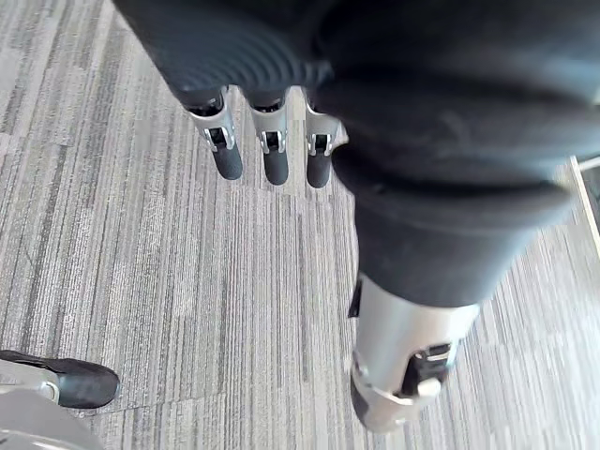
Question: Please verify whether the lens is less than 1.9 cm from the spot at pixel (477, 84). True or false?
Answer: False

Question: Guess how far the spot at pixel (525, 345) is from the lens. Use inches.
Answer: Approx. 54.3 in

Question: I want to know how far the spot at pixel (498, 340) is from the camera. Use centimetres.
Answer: Approx. 125.1 cm

